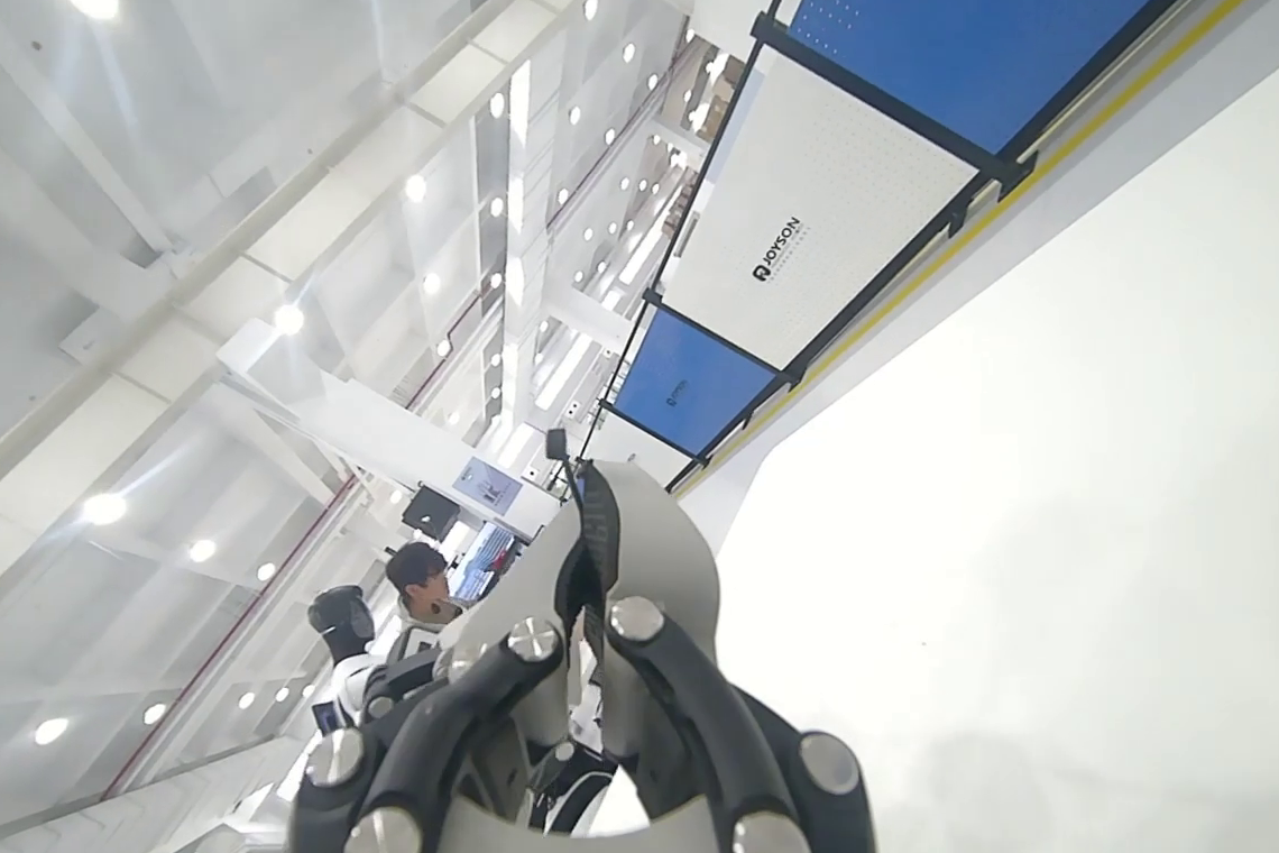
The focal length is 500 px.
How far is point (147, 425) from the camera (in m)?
2.739
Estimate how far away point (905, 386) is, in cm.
41.9
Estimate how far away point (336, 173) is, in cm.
337.8
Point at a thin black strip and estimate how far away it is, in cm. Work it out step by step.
Location: (769, 33)
Edge pixels: (755, 23), (1018, 181)
Size in the image = √((1018 - 755)² + (181 - 23)²) = 307 px
Real size ≈ 95.5 cm
Distance = focal length × real size / size in the image = 500 × 95.5 / 307 = 155.5 cm
